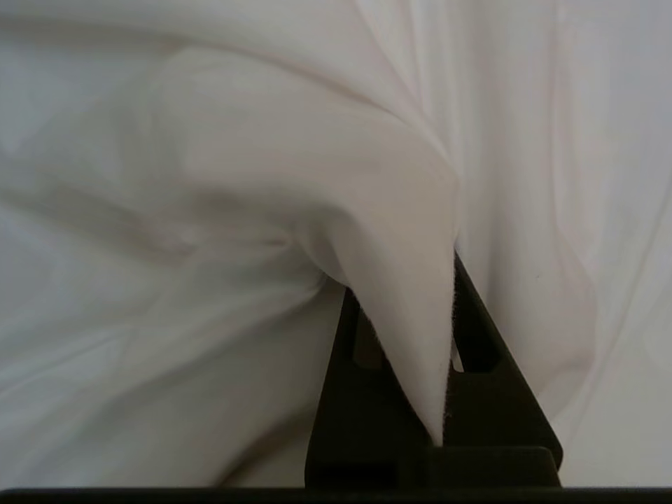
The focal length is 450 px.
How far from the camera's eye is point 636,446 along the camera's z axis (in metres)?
0.330

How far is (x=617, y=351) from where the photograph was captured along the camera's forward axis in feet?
1.151

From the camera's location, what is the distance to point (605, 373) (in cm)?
33.8

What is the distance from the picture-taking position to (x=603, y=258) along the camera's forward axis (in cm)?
37.0

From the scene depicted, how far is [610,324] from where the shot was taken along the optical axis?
0.357 m

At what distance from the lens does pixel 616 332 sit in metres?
0.356

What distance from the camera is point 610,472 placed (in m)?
0.315
